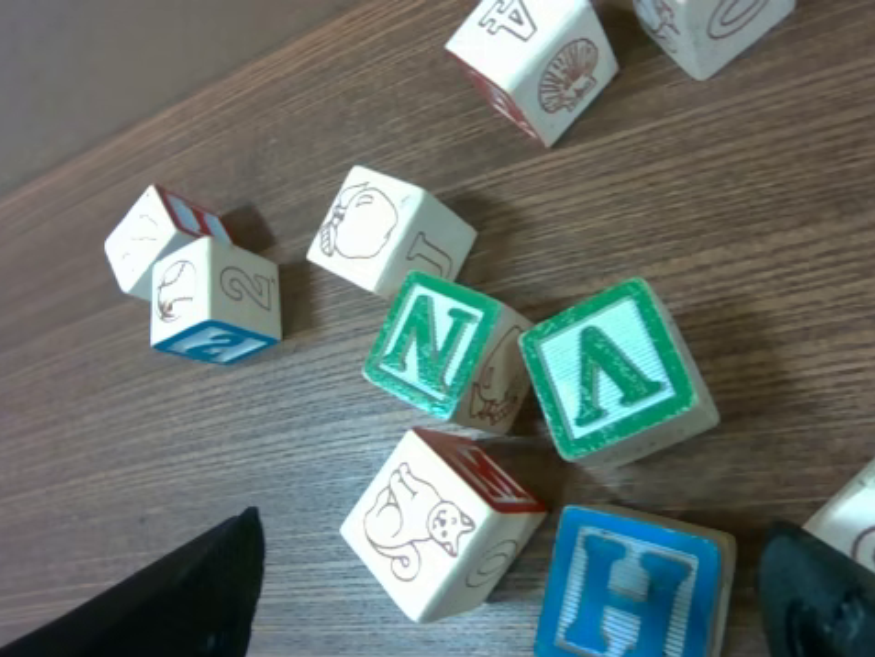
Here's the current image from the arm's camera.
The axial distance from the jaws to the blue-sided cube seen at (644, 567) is 7 millimeters.
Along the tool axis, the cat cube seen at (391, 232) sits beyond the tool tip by 78 millimeters.
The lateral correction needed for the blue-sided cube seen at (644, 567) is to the right.
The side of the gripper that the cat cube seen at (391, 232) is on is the left.
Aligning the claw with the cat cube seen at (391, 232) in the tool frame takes 31 millimeters to the left and 30 millimeters up.
